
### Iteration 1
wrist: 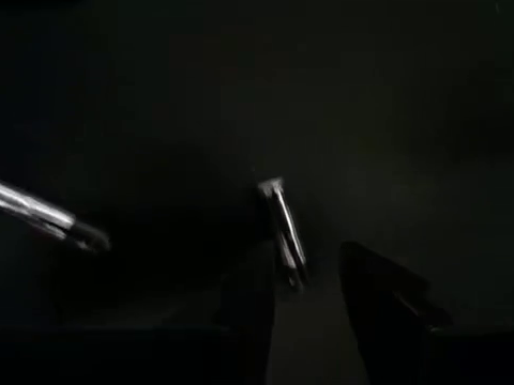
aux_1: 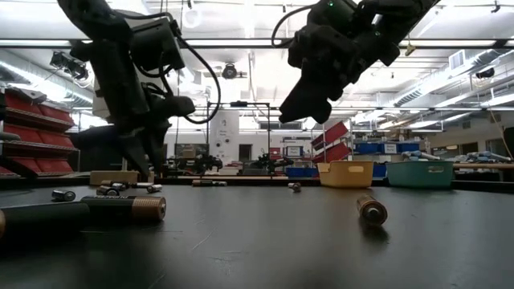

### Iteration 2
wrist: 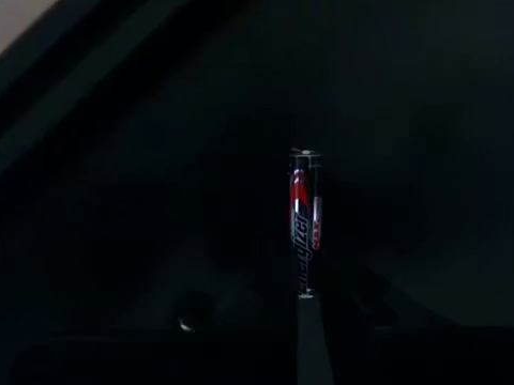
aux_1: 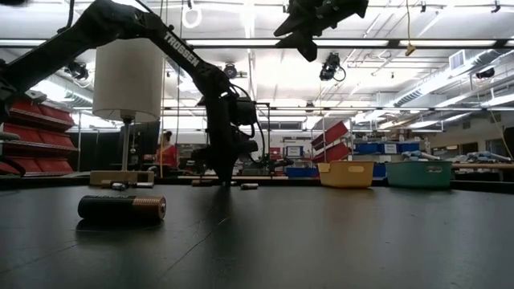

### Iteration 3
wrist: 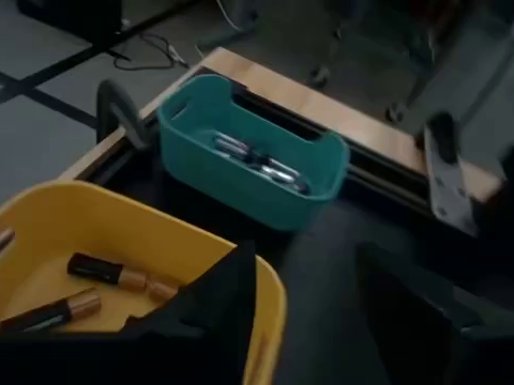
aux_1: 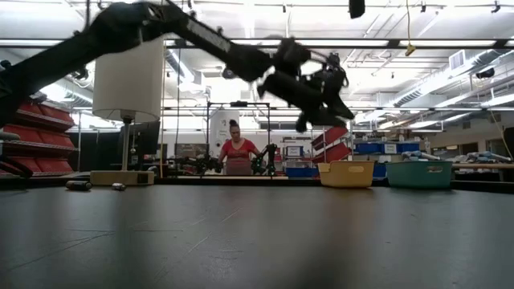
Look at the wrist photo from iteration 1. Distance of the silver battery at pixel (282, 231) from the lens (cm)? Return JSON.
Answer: {"estimate_cm": 12.9}
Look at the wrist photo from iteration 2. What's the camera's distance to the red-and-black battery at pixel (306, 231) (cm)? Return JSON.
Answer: {"estimate_cm": 9.7}
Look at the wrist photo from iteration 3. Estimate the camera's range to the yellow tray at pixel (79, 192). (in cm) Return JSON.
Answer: {"estimate_cm": 20.6}
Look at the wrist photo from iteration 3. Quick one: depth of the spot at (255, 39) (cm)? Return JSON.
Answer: {"estimate_cm": 247.9}
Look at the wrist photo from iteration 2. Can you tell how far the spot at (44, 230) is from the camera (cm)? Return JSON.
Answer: {"estimate_cm": 9.6}
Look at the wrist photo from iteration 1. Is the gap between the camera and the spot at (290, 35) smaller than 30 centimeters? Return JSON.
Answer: {"estimate": true}
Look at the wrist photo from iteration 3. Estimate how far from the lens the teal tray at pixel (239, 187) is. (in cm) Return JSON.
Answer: {"estimate_cm": 27.2}
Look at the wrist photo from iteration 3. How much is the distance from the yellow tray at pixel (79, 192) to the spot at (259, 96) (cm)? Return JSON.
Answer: {"estimate_cm": 25.5}
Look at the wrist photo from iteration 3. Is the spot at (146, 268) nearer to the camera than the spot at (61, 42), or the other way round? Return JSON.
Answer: {"estimate": "spot at (146, 268)"}
